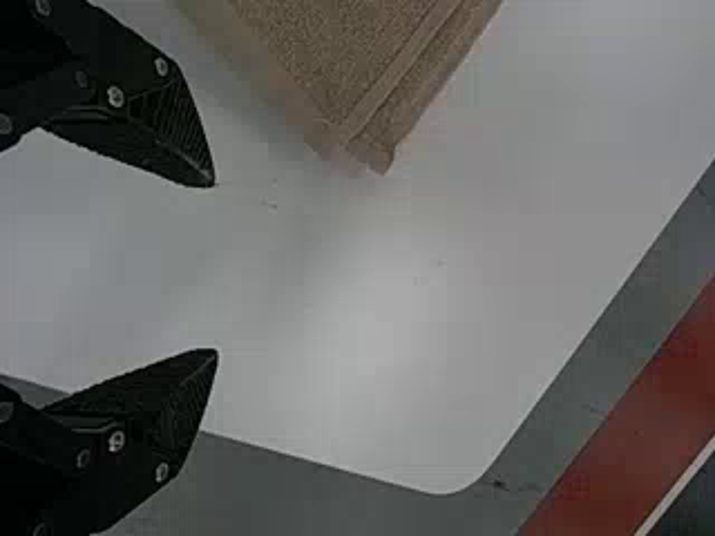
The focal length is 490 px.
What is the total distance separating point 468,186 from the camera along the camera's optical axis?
0.29m

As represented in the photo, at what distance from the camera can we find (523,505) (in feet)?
6.07

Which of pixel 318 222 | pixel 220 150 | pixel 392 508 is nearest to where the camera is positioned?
pixel 220 150

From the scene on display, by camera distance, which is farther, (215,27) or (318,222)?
(318,222)

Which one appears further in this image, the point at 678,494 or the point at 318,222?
the point at 678,494

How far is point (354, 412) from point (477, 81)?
0.718 feet

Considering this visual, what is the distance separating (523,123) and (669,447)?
7.872 ft

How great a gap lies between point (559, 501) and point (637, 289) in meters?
0.95

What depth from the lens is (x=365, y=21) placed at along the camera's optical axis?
0.727 ft

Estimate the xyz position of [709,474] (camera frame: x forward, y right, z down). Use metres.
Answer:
(2.325, 1.787, 1.051)

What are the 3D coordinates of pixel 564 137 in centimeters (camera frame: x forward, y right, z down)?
(29.7, 13.1, -8.3)

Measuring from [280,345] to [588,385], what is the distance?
1.71 metres

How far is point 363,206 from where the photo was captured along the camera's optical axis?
271 mm

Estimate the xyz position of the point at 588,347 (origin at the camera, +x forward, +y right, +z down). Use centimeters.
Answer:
(162.1, 80.0, 27.4)

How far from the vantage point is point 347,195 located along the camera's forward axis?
0.870 feet

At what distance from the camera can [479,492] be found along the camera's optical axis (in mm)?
1713

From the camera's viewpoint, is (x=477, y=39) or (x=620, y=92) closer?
(x=477, y=39)

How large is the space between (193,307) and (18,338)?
7.8 centimetres

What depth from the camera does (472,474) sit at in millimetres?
387

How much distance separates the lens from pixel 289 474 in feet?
4.46

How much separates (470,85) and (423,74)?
41 millimetres

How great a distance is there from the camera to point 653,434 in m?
1.99

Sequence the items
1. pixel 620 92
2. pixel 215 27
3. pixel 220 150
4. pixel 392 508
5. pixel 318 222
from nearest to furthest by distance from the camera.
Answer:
1. pixel 215 27
2. pixel 220 150
3. pixel 318 222
4. pixel 620 92
5. pixel 392 508
